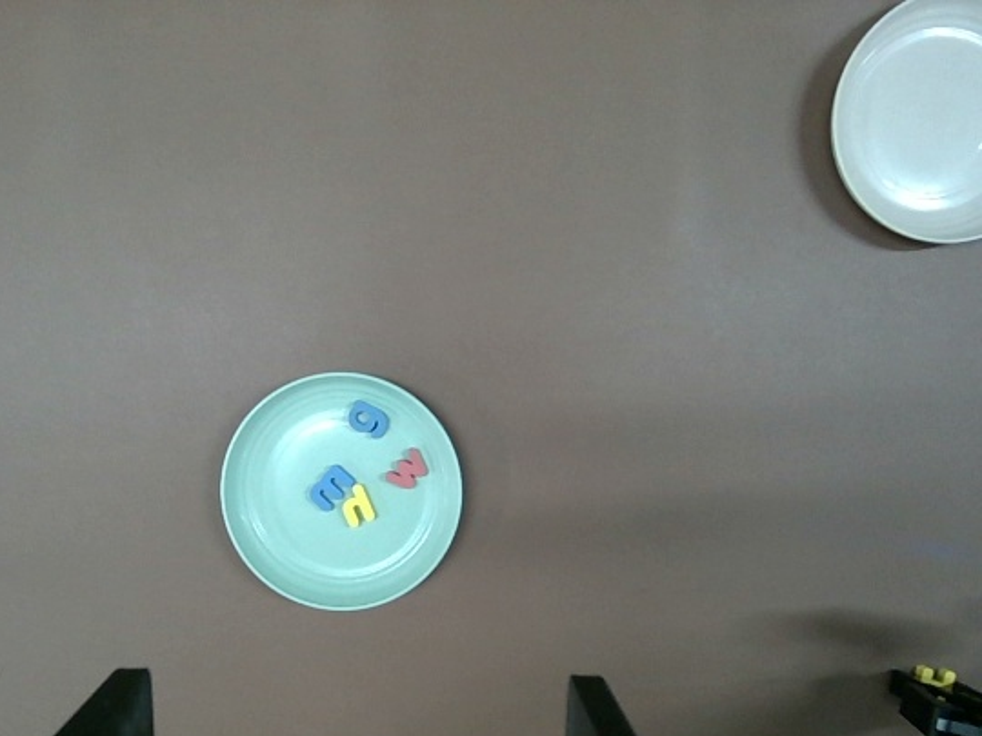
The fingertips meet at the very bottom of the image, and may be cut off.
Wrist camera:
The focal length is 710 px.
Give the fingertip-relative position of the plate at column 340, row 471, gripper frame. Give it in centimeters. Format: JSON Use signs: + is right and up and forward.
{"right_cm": -4.5, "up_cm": 0.0, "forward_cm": 43.6}
